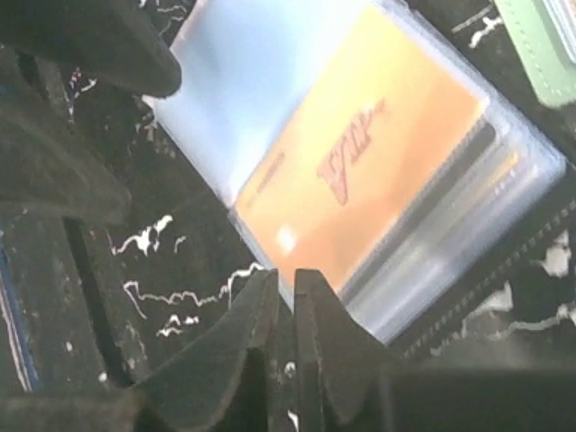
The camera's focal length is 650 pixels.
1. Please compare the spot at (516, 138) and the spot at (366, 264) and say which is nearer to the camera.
the spot at (516, 138)
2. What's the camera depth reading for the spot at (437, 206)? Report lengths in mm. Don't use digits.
one hundred eighty millimetres
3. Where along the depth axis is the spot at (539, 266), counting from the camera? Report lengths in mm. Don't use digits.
one hundred eighty-three millimetres
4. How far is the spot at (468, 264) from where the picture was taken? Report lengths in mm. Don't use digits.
one hundred eighty-five millimetres
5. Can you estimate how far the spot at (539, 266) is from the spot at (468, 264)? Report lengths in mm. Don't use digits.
twenty millimetres
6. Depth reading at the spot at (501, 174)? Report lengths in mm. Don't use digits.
one hundred seventy millimetres
